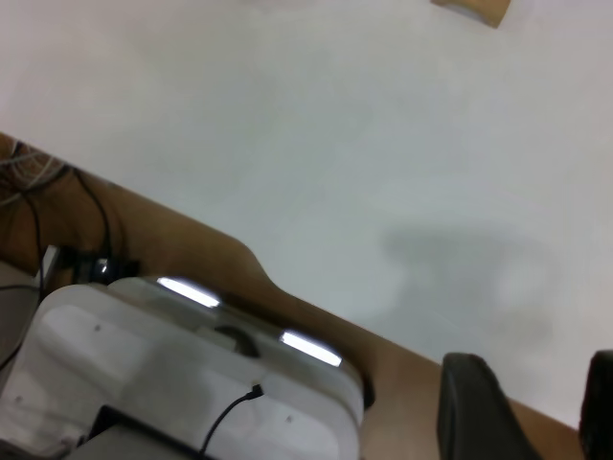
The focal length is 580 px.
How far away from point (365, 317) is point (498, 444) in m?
0.451

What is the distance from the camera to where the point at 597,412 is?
122mm

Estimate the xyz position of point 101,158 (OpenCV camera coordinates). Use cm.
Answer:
(-19.3, -7.4, 56.5)

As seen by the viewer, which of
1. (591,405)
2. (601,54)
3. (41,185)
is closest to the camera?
(591,405)

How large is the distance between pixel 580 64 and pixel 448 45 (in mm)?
113

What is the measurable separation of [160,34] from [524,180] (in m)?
0.361

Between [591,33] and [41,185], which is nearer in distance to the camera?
[591,33]

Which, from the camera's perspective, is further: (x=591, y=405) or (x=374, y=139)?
(x=374, y=139)

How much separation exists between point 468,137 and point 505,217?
78mm

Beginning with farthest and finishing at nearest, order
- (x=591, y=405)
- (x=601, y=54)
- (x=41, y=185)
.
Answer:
(x=41, y=185) > (x=601, y=54) > (x=591, y=405)

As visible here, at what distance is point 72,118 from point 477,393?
0.547m

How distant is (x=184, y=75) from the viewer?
0.553 meters

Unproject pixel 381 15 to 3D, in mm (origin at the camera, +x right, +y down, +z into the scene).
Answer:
(72, -197, 526)

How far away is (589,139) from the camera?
50.8 centimetres

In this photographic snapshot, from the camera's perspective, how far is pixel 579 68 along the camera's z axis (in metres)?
0.507

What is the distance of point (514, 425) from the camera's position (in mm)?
95

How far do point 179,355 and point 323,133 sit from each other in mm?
253

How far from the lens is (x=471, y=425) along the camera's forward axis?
94 mm

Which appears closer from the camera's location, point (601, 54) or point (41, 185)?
point (601, 54)

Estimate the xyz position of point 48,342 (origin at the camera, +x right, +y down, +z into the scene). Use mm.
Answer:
(-247, 105, 574)

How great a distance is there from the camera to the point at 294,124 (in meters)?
0.540

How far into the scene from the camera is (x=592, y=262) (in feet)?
1.678

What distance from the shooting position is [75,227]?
99.7 centimetres
